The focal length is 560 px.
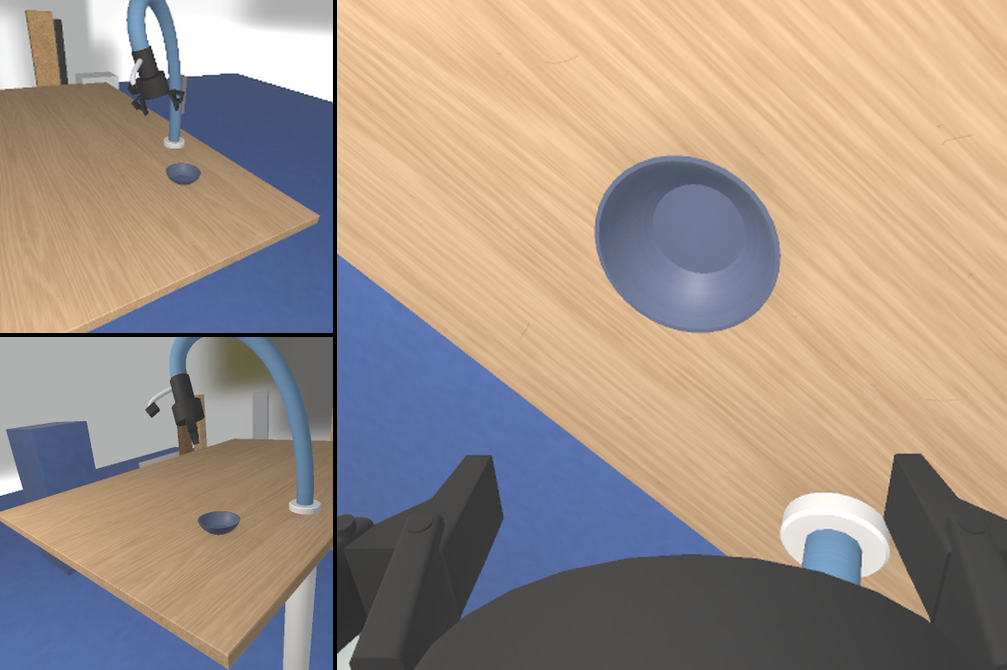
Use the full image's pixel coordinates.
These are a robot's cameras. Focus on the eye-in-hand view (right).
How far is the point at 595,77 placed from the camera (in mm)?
332

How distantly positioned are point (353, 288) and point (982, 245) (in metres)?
1.875

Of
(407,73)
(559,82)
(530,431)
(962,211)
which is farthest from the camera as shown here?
(530,431)

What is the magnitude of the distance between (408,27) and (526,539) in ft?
7.465

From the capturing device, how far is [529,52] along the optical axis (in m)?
0.336

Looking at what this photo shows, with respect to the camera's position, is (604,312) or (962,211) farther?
(604,312)

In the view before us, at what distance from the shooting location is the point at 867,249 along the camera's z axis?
0.339 m

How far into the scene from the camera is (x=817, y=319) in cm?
37.7

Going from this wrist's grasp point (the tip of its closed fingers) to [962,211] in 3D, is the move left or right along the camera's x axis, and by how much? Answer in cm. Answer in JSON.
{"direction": "right", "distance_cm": 15.7}

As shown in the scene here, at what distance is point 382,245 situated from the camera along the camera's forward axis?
46.8cm

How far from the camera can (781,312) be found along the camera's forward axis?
1.255ft

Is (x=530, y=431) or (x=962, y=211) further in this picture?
(x=530, y=431)

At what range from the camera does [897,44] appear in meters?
0.276

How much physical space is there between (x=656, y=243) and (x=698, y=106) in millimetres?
93

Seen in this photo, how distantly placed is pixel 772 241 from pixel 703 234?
56mm

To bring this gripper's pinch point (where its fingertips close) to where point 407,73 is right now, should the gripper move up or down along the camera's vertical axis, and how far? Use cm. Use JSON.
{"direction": "up", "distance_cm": 20.9}

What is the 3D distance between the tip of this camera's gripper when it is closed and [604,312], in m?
0.311

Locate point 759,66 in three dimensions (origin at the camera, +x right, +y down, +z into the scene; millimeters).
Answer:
(47, -145, 301)

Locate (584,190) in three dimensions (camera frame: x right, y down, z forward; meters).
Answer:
(-0.059, -0.098, 0.378)

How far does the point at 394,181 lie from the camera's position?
42.6 centimetres

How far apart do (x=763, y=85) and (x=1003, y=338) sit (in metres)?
0.210

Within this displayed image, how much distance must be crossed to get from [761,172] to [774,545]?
1.170 ft

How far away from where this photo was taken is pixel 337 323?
1896 mm

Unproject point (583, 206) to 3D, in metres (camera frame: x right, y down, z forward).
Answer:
(-0.061, -0.088, 0.385)

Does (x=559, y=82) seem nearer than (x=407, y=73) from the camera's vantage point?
Yes

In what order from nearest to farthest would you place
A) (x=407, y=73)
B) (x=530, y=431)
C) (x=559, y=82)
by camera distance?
1. (x=559, y=82)
2. (x=407, y=73)
3. (x=530, y=431)

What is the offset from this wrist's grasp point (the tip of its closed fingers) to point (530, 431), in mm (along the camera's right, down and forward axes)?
(-485, 293, 1766)
